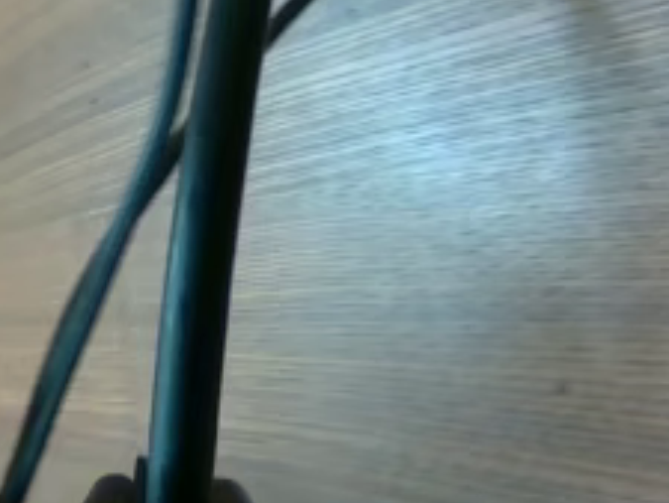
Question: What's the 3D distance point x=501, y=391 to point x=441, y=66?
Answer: around 9.9 cm

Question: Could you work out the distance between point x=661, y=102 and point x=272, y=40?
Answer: around 15.0 cm

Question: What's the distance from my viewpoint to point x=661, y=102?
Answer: around 26.0 cm

